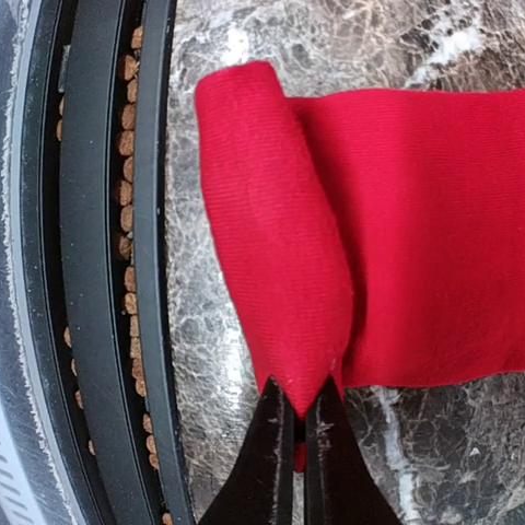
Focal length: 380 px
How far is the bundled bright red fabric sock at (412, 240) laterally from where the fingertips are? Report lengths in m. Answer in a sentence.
I need to move sideways to line up with the bundled bright red fabric sock at (412, 240), and the move is 0.03 metres to the right.

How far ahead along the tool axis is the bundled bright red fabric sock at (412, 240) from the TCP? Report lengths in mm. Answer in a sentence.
To be level with the bundled bright red fabric sock at (412, 240), the gripper must still advance 26 millimetres.

